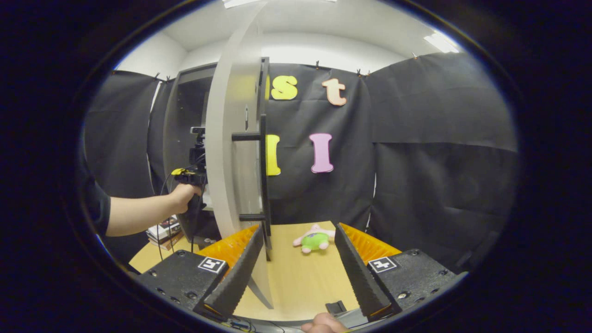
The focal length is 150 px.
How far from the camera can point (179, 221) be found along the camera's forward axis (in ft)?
1.38

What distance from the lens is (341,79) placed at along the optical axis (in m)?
0.87

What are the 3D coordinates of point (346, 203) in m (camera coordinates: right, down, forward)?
(0.353, 0.263, 0.967)

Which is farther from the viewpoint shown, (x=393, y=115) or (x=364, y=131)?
(x=364, y=131)

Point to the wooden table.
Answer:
(305, 282)

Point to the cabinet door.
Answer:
(229,152)

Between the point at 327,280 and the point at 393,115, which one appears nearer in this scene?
the point at 327,280

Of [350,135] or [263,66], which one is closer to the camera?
[263,66]

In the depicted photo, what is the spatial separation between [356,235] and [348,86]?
1.13m

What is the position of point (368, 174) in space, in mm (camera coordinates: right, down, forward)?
(506, 37, 948)

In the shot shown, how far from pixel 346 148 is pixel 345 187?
0.964ft

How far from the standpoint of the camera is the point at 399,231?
72.4 centimetres

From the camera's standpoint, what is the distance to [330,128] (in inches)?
35.50

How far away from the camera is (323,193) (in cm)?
94.7

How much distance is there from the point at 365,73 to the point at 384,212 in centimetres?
124.0

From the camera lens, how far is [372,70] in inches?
32.64

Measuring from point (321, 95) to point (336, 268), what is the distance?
1115 mm

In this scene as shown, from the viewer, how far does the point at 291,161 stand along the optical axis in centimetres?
91.0

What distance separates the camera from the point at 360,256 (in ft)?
0.26
